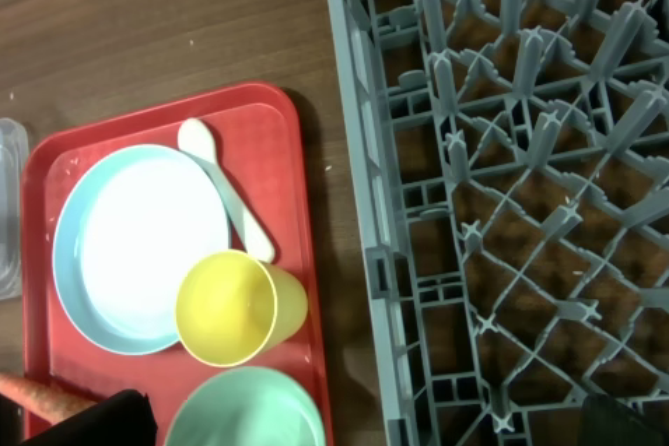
> Which is closer to your fingertips, the yellow cup or the white spoon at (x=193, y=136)?
yellow cup
